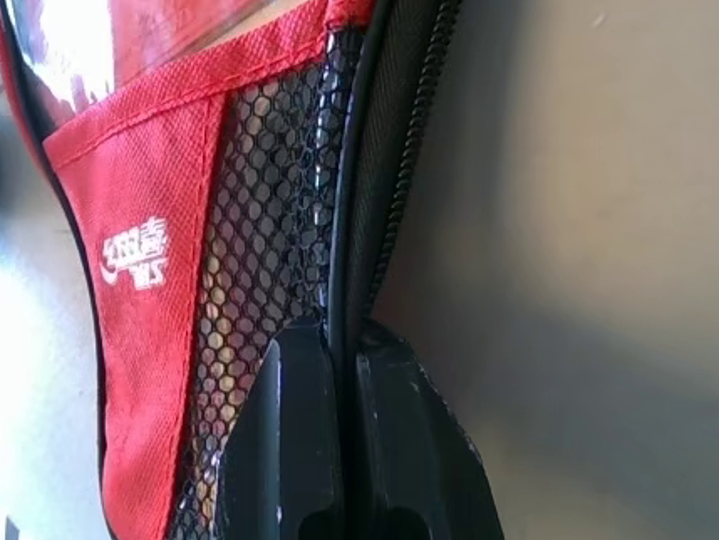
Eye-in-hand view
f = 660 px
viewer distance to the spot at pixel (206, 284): 144 mm
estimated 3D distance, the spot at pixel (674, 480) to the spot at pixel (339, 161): 77 mm
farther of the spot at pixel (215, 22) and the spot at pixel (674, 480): the spot at pixel (215, 22)
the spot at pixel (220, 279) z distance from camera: 141 mm
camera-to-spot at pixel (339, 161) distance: 114 mm
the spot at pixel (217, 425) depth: 145 mm
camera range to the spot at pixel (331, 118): 115 mm
